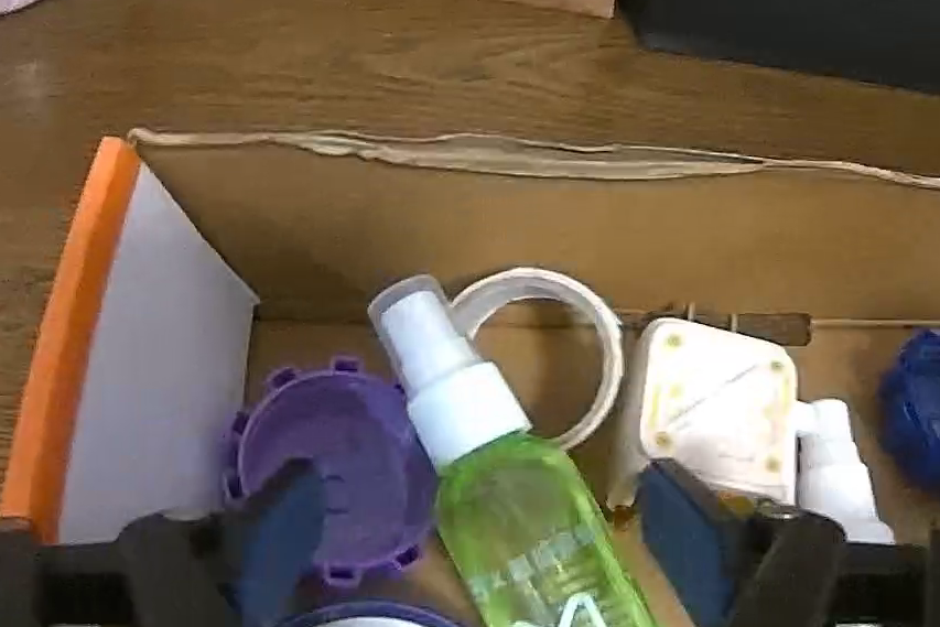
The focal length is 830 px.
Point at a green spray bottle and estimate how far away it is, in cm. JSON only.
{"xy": [522, 530], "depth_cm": 15.6}
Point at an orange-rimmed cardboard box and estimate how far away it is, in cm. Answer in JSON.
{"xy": [216, 261], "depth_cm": 19.5}
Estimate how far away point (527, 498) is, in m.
0.160
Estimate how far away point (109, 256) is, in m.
0.151
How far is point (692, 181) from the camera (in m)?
0.192
